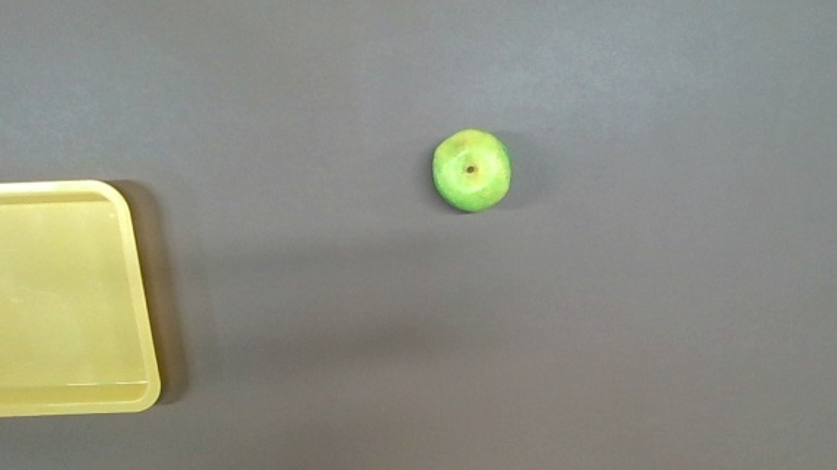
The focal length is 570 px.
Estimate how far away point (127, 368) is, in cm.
65.7
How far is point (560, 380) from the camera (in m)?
0.657
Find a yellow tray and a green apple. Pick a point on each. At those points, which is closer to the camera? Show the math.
Yellow tray: at (76, 336), depth ~ 64.8 cm
Green apple: at (472, 171), depth ~ 54.0 cm
Compare the depths: 54.0 < 64.8
Closer: green apple
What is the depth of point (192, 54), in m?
0.576
